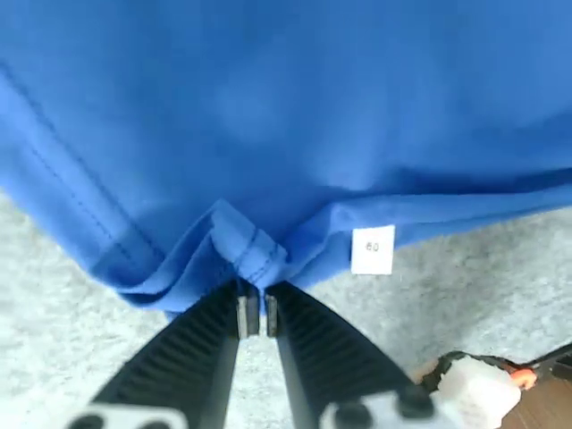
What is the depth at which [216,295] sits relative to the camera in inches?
4.76

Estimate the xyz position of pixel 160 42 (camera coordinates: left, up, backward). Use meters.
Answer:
(0.032, 0.046, -0.110)

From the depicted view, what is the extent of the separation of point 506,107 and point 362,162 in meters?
0.059

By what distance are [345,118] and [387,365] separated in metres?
0.077

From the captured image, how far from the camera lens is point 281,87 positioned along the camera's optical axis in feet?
0.406

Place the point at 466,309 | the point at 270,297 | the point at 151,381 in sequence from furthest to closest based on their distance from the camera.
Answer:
the point at 466,309, the point at 270,297, the point at 151,381

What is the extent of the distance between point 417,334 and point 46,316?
0.184 m

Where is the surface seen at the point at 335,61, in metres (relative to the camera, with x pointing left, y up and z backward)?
(-0.017, 0.045, -0.123)

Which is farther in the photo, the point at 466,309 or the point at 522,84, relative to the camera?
the point at 466,309

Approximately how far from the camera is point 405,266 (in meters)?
0.180

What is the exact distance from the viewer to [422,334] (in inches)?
9.03

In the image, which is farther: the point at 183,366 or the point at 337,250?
the point at 337,250

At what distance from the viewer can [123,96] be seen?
116 mm

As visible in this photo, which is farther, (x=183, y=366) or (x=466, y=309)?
(x=466, y=309)

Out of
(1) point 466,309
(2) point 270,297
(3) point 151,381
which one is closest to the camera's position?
(3) point 151,381

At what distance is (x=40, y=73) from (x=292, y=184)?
80 mm

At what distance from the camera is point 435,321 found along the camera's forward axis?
0.734ft

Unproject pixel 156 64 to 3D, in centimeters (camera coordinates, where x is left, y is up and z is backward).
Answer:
(3.4, 4.1, -11.3)

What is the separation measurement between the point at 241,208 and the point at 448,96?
0.085 metres

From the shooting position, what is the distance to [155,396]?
0.083 meters

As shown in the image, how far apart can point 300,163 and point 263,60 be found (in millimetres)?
35

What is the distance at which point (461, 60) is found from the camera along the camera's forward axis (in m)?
0.141

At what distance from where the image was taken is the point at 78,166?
0.120 m
